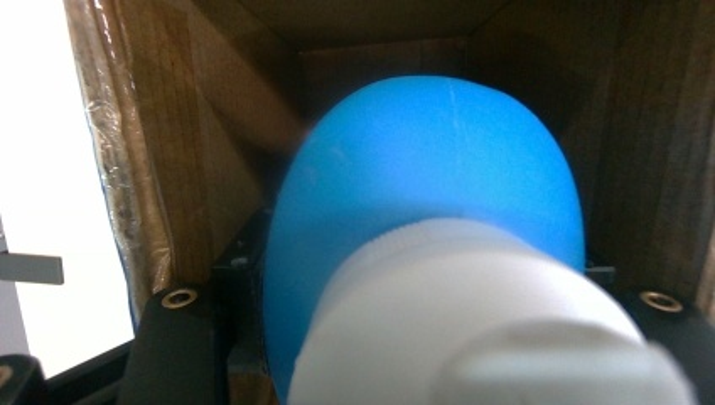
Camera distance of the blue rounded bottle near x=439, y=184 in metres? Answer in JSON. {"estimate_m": 0.063}
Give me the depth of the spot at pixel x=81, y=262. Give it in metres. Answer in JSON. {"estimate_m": 0.246}
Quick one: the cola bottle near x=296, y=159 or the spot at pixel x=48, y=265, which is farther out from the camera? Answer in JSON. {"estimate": null}
